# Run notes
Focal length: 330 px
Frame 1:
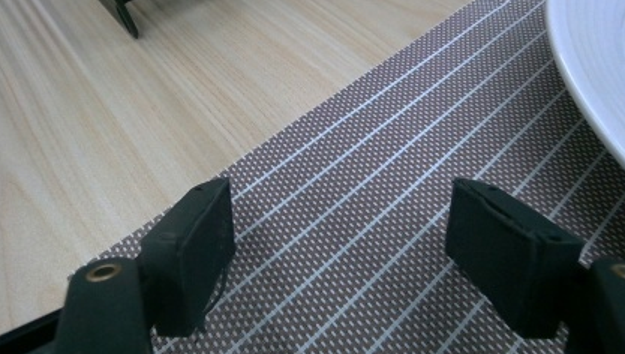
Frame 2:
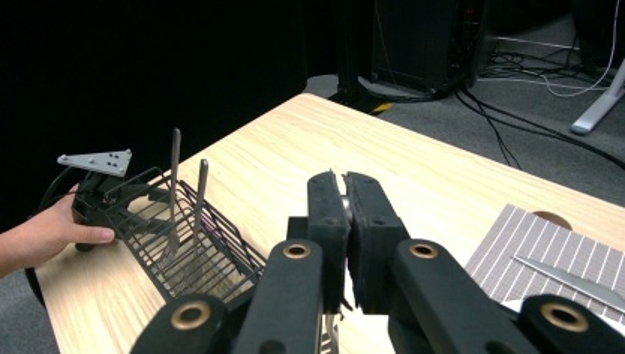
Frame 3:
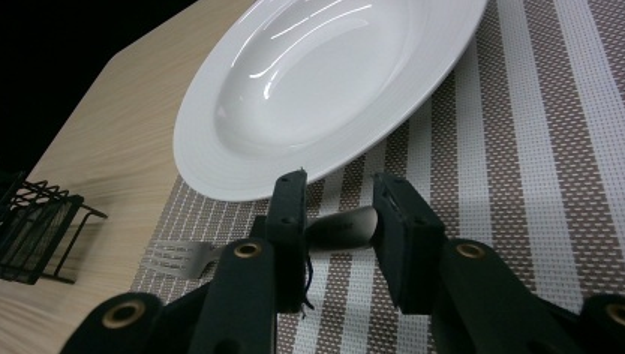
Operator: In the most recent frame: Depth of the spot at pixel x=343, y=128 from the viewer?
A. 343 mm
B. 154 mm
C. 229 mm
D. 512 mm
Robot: B.
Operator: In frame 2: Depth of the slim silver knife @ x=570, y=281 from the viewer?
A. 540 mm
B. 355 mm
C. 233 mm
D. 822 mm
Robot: B.
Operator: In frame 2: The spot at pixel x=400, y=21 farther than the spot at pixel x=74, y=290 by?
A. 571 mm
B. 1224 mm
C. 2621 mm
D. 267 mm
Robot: B.
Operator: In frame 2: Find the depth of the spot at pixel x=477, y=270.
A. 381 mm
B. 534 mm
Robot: A.
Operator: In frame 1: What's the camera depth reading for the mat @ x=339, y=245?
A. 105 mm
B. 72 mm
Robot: A.
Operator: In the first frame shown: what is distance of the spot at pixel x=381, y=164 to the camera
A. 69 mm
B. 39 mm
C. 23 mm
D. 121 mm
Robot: D.
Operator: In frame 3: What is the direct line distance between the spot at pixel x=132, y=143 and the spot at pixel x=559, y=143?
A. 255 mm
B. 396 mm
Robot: B.
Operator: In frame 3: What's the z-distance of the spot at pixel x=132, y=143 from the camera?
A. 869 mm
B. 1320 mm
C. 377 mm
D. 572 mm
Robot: C.
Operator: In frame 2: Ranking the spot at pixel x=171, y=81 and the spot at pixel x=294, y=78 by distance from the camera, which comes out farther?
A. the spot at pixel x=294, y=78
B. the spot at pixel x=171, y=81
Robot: A.
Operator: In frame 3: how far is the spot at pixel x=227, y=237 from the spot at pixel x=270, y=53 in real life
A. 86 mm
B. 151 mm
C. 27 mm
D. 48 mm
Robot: B.
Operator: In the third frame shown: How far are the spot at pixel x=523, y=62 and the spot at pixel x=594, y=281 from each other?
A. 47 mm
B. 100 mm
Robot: B.
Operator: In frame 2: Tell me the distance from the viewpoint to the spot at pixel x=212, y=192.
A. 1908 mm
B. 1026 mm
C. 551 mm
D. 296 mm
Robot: C.
